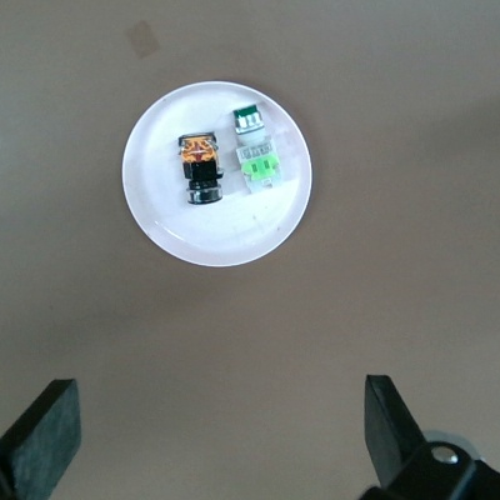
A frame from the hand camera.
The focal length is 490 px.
Query: how far forward along the gripper's axis is the plate at (235,230) relative to the finger tips
I need it in metres. Number only.
Result: 0.341
